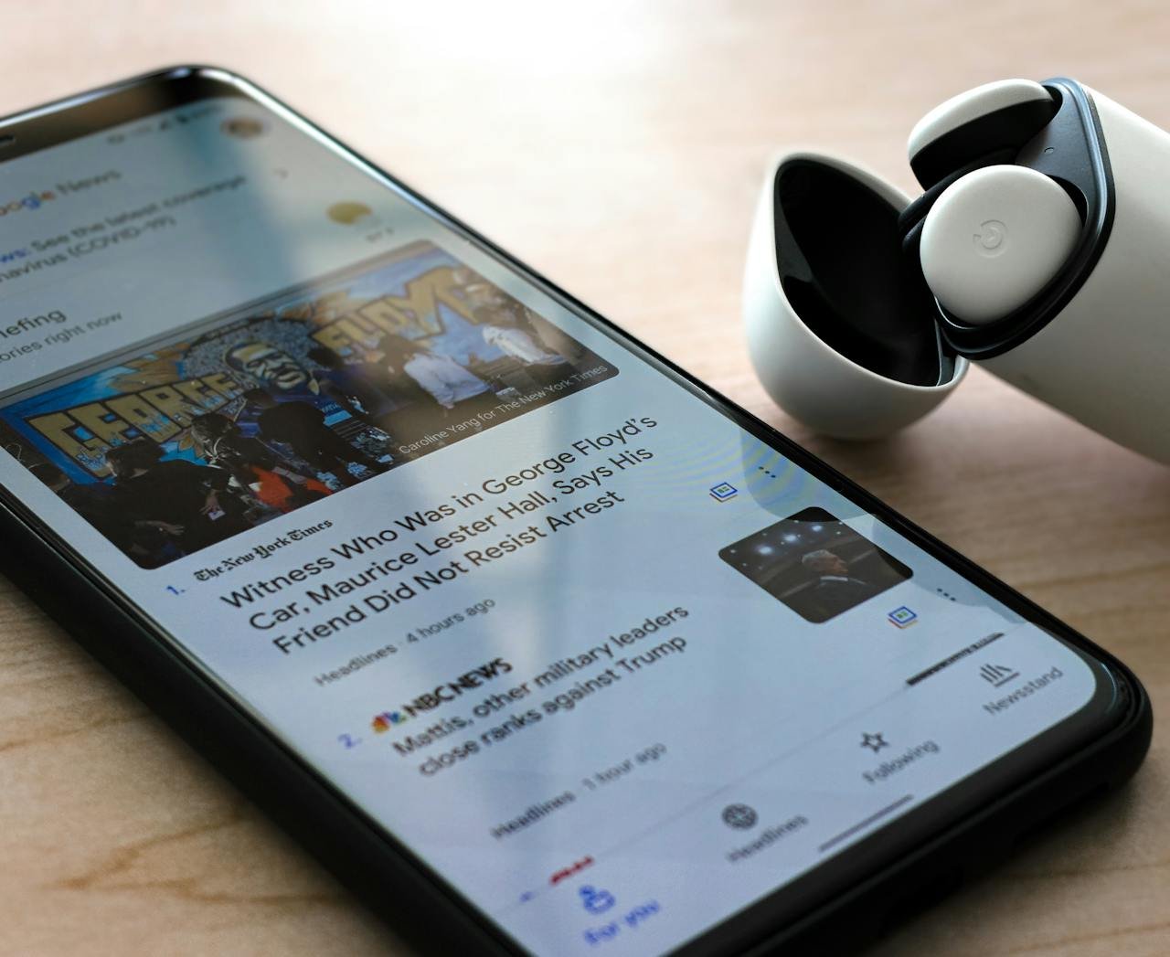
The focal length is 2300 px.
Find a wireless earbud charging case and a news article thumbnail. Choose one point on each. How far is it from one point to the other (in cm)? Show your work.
Wireless earbud charging case: at (841, 302), depth ≈ 28.1 cm
News article thumbnail: at (815, 564), depth ≈ 25.7 cm
Offset in the image plane ≈ 3.2 cm
Depth offset = 28.1 - 25.7 = 2.4 cm
Straight-line distance = sqrt(offset in the image plane^2 + depth offset^2) = sqrt(3.2^2 + 2.4^2) = 4.0 cm
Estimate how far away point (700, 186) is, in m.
0.348
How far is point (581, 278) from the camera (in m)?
0.327
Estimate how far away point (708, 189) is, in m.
0.347
